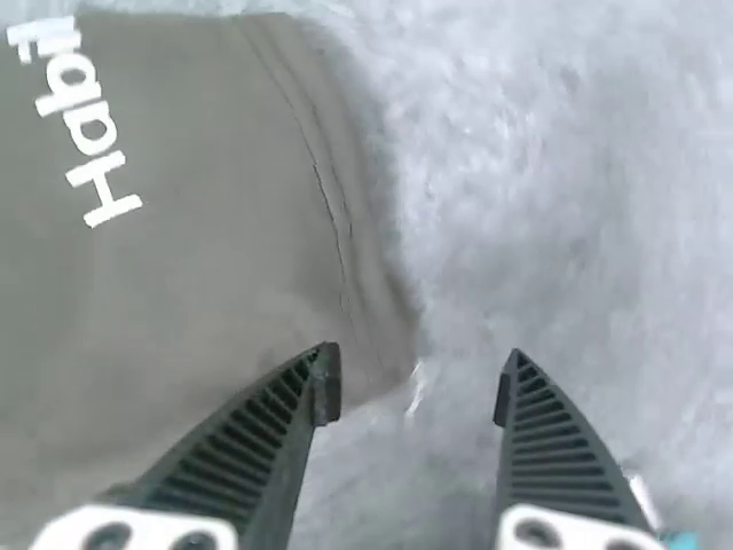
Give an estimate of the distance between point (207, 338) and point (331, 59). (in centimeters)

11.3 centimeters

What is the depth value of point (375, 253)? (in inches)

8.3 inches

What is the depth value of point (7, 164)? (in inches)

5.7 inches

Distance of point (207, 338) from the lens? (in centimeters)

16.3 centimeters

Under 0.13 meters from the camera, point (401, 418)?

no

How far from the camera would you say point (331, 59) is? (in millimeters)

196 millimeters

